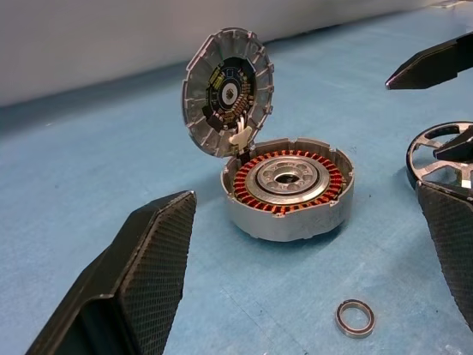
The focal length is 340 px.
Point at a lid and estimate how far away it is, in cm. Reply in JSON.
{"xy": [227, 85], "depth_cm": 23.5}
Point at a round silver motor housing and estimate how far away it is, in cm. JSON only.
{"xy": [302, 224], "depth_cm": 20.7}
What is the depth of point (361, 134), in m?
0.353
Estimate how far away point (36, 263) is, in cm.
22.0
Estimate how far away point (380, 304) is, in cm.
18.6
